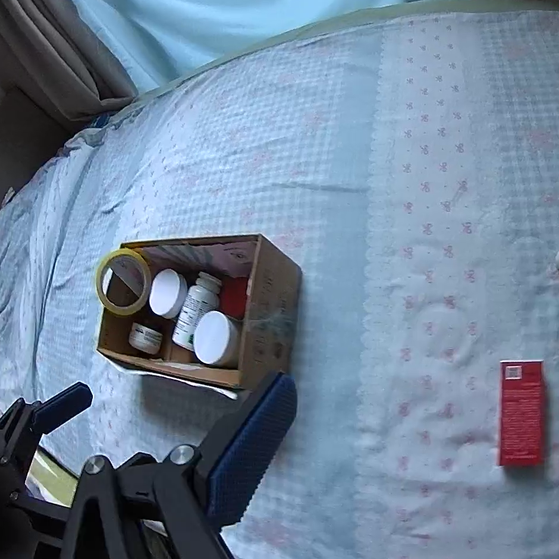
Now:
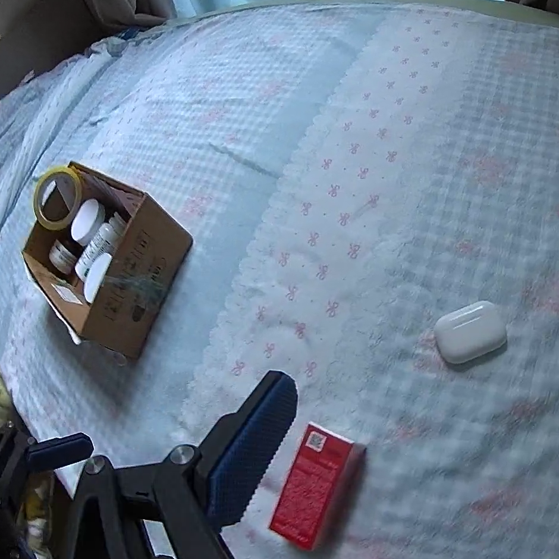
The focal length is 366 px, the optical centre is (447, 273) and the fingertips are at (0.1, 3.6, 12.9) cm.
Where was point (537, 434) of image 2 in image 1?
out of view
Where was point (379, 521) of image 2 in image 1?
out of view
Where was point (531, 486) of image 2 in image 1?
out of view
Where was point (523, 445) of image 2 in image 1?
out of view
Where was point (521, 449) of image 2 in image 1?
out of view
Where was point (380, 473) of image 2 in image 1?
out of view
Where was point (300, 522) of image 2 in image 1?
[525, 443]
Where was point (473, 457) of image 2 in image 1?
out of view
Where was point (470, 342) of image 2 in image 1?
out of view
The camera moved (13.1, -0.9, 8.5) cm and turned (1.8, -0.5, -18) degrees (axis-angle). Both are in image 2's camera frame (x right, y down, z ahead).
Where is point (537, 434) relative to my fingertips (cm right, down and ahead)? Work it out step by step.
Same point in image 1: out of view, so can't triangulate
Estimated depth ≈ 27.2 cm
Right of the camera ≈ 7.4 cm
Down from the camera ≈ 13.2 cm
From the fingertips = (right, down, depth) - fingertips = (7.4, 13.2, 27.2) - (0.1, 3.6, 12.9) = (7.3, 9.6, 14.3) cm
Between the fingers? no
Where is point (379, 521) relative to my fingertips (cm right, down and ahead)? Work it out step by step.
Same point in image 1: out of view, so can't triangulate
Estimated depth ≈ 24.2 cm
Right of the camera ≈ -5.5 cm
Down from the camera ≈ 20.1 cm
From the fingertips = (right, down, depth) - fingertips = (-5.5, 20.1, 24.2) - (0.1, 3.6, 12.9) = (-5.6, 16.5, 11.3) cm
Between the fingers? no
